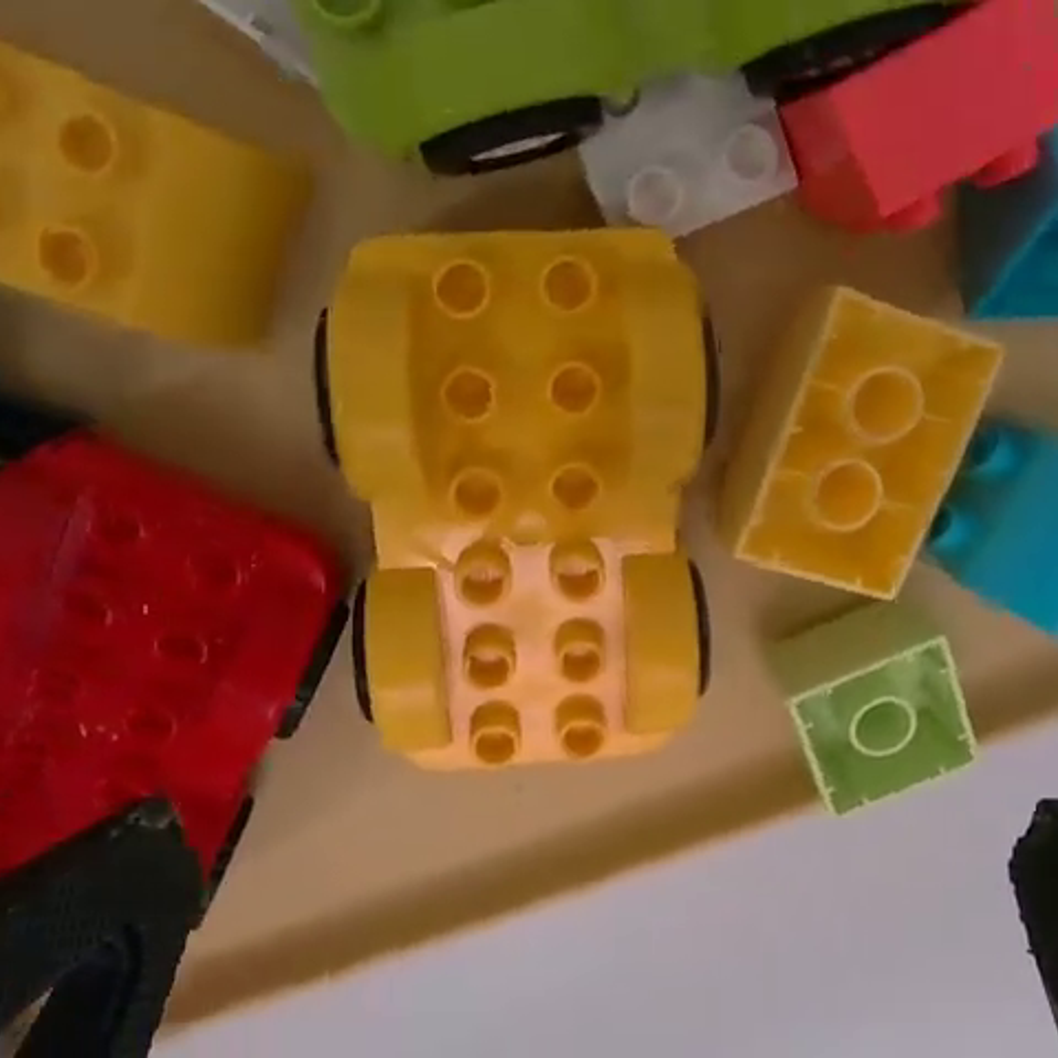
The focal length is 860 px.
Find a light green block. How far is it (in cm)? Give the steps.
Position in the image: (869, 682)
Edge pixels: (845, 619), (910, 785)
Size in pixels = sqrt((910 - 845)^2 + (785 - 619)^2) = 178 px
Real size: about 3.5 cm
Depth = focal length * real size / size in pixels = 860 * 3.5 / 178 = 16.9 cm
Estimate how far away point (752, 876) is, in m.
0.204
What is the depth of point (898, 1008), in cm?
22.4
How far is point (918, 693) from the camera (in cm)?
16.8
